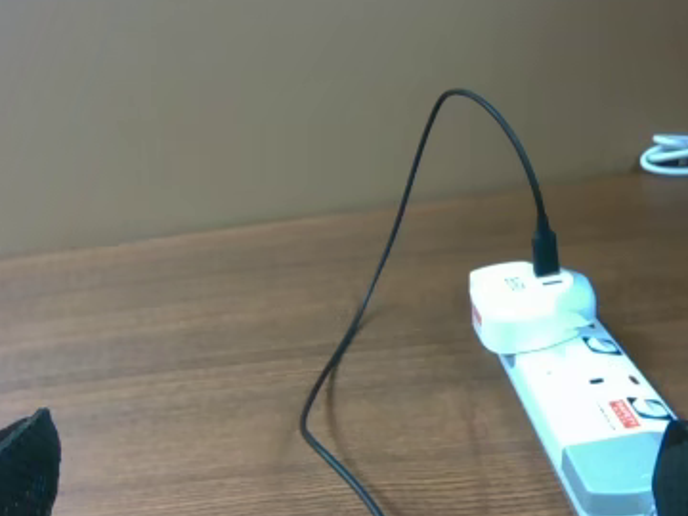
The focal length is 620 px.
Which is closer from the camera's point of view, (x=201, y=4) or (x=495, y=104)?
(x=201, y=4)

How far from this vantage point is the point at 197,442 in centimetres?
37.1

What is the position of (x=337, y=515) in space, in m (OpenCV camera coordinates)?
(-0.003, 0.126, 0.312)

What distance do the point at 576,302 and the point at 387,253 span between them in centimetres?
21.2

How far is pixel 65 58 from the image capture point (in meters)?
0.558

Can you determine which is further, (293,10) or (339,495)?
(293,10)

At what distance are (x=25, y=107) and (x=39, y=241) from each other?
0.142 m

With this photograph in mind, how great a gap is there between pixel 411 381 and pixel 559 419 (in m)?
0.102

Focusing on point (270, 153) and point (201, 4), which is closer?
point (201, 4)

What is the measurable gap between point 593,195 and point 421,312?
0.782 feet

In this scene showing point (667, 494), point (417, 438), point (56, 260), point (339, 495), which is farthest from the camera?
point (56, 260)

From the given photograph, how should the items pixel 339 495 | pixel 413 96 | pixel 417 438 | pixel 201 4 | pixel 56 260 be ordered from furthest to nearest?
pixel 56 260, pixel 413 96, pixel 201 4, pixel 417 438, pixel 339 495

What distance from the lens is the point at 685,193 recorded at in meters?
0.554

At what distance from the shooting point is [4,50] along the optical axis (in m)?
0.554

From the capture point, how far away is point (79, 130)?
0.591 metres

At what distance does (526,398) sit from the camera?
0.347 metres

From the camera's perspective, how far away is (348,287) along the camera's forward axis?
1.636 feet

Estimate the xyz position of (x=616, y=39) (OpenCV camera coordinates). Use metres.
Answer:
(0.255, -0.204, 0.560)

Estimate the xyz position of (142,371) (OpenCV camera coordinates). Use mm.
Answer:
(-140, 79, 441)

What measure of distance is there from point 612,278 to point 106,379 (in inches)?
14.57

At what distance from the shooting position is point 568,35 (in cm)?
55.7

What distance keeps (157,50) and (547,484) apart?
47.4cm

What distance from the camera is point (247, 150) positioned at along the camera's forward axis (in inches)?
23.79
